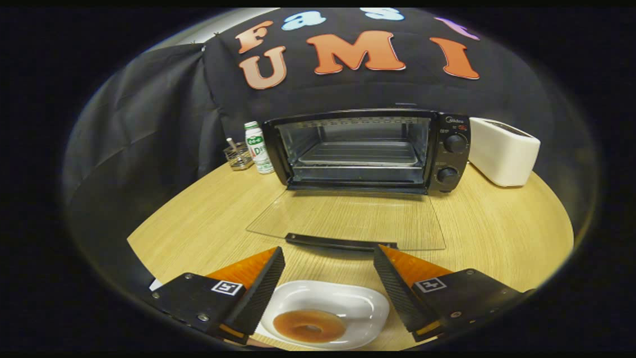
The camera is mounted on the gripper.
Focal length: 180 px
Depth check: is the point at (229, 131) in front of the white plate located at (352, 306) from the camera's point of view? No.
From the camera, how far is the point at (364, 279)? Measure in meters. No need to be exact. ~0.19 meters.
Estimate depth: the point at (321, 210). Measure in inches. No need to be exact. ~14 inches.
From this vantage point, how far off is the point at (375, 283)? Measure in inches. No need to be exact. ~7 inches.
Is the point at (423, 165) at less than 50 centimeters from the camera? Yes.
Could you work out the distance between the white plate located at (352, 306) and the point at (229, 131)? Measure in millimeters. ~1198 millimeters.
